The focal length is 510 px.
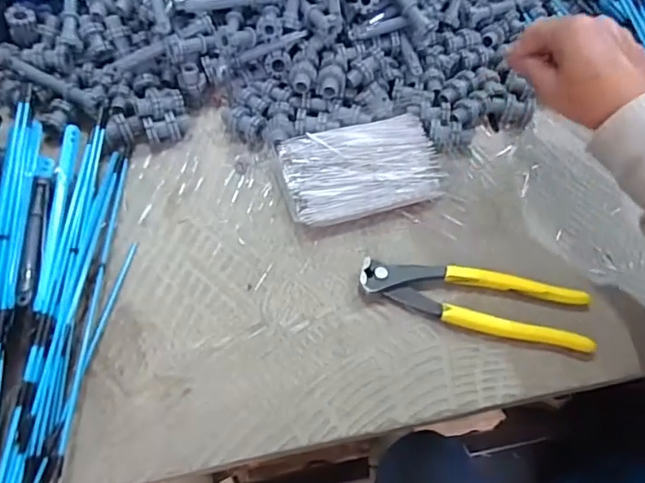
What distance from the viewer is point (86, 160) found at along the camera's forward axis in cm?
39.1

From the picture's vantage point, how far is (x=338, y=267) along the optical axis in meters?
0.387

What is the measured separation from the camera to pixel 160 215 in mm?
405

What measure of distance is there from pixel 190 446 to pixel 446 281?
0.681 feet

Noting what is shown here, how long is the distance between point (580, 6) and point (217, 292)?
468mm

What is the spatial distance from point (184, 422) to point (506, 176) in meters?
0.322

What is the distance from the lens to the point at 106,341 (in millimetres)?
348

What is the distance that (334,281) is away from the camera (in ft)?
1.251

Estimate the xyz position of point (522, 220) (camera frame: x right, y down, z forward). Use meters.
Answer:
(0.165, -0.017, 0.420)

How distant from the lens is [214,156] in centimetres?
43.9

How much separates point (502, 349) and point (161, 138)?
1.035ft

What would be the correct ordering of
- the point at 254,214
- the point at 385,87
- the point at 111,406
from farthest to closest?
1. the point at 385,87
2. the point at 254,214
3. the point at 111,406

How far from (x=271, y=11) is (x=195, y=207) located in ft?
0.624

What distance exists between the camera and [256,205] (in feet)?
1.364

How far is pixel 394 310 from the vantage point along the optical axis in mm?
371

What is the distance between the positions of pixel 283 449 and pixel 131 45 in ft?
1.226

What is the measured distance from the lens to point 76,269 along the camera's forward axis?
1.194ft

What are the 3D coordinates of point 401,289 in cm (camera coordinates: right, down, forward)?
(5.8, 3.6, 37.4)

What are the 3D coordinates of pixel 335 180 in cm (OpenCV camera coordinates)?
(1.0, -4.8, 40.5)

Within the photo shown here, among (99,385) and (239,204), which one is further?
(239,204)

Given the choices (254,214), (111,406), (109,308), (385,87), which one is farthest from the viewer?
(385,87)

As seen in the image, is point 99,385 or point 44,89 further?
point 44,89
